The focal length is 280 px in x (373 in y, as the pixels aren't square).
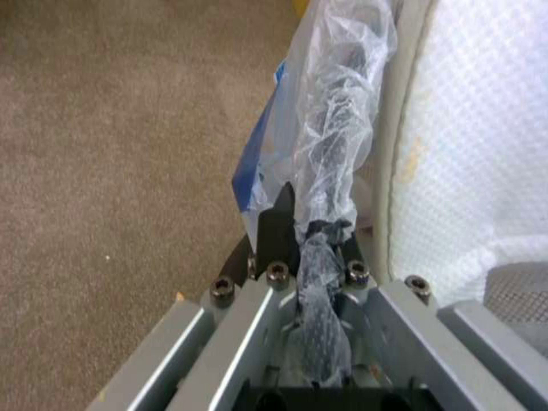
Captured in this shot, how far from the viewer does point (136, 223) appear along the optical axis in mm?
402

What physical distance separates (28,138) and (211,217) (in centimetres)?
26.4

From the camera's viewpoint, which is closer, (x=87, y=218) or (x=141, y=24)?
(x=87, y=218)

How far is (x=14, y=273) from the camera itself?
0.325 meters

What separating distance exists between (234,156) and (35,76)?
1.038 ft

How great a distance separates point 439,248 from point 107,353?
1.207ft

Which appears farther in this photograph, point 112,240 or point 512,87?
point 112,240

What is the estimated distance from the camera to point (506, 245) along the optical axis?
13.6cm

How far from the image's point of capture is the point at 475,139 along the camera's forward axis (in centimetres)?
11.0

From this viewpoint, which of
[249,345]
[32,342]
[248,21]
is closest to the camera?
[249,345]

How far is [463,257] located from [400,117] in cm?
7.4

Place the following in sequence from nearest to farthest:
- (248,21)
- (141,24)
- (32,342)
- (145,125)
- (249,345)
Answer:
(249,345)
(32,342)
(145,125)
(141,24)
(248,21)

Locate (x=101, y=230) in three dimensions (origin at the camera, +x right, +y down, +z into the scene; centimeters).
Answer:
(-24.0, 2.4, 38.0)

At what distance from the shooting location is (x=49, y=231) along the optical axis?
354 millimetres

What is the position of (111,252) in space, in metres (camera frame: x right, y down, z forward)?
(-0.224, 0.047, 0.376)

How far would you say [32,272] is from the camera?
13.07 inches

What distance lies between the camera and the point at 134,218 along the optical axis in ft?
1.323

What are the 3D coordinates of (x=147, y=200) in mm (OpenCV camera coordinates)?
(-194, -7, 420)

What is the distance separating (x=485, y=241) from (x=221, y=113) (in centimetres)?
47.9

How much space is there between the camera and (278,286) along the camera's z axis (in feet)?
0.308

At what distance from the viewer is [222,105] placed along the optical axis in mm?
548

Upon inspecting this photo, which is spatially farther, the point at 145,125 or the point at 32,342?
the point at 145,125
